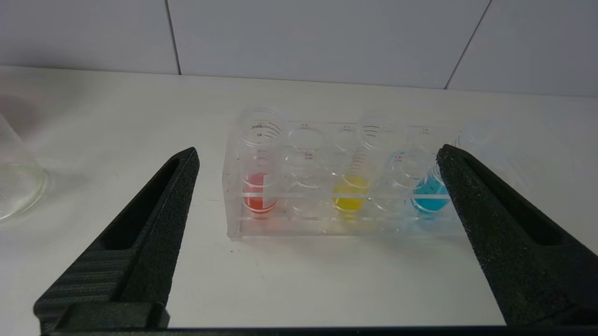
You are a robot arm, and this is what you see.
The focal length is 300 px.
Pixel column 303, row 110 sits 40.2cm from the camera.
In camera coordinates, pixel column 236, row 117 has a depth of 37.9cm.
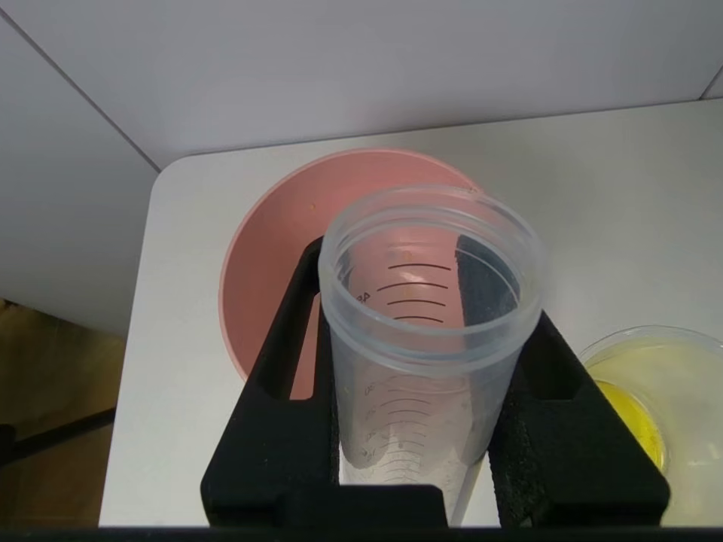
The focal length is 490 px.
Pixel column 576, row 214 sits 31.4cm from the camera.
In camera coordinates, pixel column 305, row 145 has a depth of 36.4cm.
